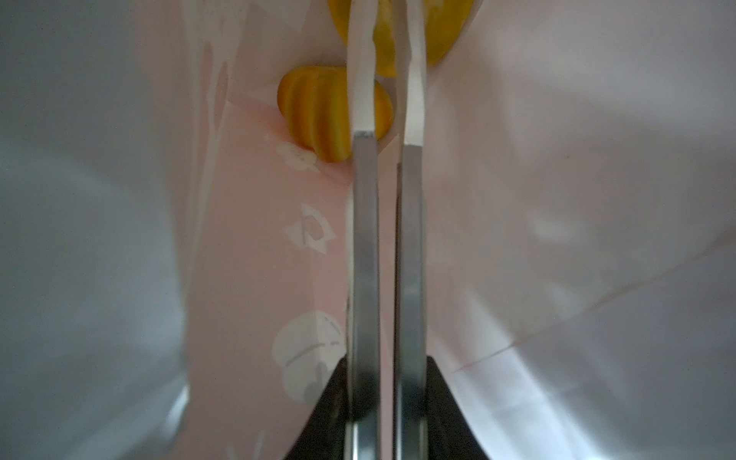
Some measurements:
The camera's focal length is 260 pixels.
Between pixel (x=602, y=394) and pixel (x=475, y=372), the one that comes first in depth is pixel (x=602, y=394).
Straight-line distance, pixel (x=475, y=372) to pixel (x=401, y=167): 156 mm.
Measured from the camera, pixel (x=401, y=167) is 84 mm away.
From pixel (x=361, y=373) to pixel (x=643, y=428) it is 149 mm.
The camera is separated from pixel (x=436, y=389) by 71 mm.
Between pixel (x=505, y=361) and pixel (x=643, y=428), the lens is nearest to pixel (x=643, y=428).
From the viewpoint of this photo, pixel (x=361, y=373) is 73 mm away.
